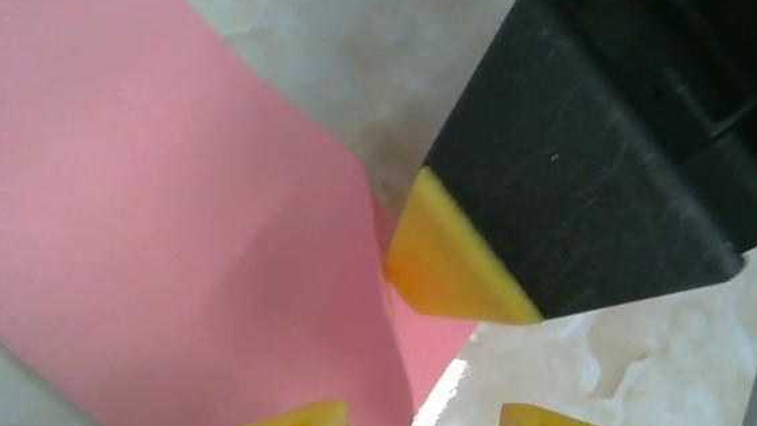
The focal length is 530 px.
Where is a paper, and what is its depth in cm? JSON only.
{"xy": [191, 283], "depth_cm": 13.7}
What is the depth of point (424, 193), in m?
0.098
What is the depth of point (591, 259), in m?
0.088
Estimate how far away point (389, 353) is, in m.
0.158
